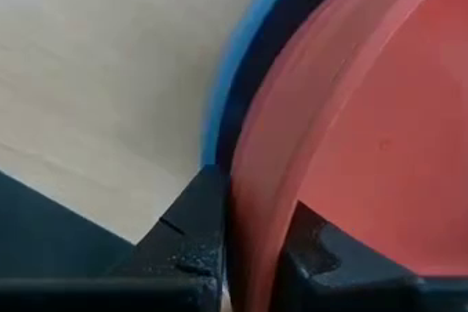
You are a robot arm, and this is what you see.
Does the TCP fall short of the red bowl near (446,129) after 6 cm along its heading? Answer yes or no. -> no
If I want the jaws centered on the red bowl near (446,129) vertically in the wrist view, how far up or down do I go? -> up by 0.6 cm
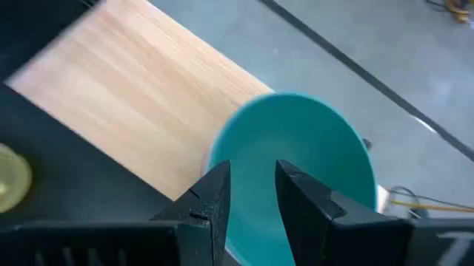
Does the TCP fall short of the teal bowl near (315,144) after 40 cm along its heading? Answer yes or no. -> no
